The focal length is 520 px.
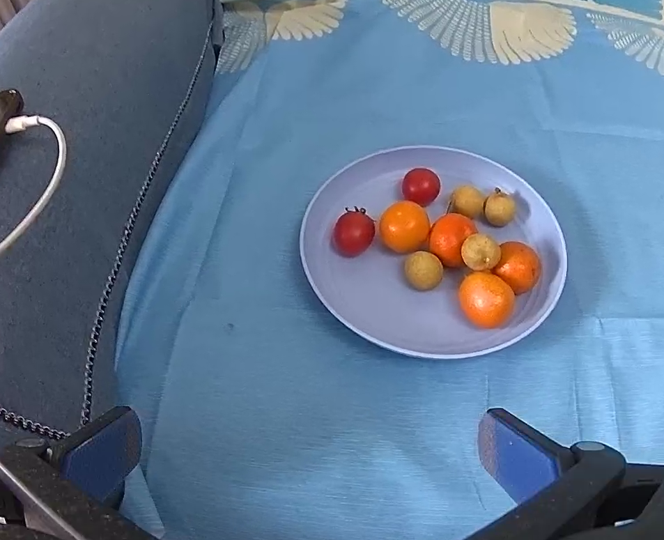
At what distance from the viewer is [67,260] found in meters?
0.294

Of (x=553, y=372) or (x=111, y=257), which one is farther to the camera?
(x=111, y=257)

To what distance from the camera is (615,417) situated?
29.6 cm

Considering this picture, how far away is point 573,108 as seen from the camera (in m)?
0.473

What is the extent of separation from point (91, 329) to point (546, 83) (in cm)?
49.0

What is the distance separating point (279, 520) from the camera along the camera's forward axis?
0.916ft

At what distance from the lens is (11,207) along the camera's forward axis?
255 millimetres

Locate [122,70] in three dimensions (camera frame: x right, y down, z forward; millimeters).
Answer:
(-168, -163, 376)

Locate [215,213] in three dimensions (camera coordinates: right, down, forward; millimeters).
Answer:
(-96, -47, 420)

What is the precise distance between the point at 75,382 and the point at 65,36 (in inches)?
10.91

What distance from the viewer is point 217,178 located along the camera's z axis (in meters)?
0.441

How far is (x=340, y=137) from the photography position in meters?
0.463

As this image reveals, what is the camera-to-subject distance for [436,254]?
360 mm

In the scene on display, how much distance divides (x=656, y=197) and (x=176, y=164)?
436mm

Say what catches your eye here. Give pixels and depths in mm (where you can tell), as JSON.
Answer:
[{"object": "white charging cable", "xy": [50, 189]}, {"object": "cloth", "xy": [642, 212], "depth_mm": 393}, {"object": "pale blue plate", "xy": [384, 334], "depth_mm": 339}]

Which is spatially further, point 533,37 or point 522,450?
point 533,37

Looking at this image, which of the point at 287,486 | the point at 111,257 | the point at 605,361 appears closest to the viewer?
the point at 287,486

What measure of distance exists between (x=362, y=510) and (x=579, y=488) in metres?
0.229
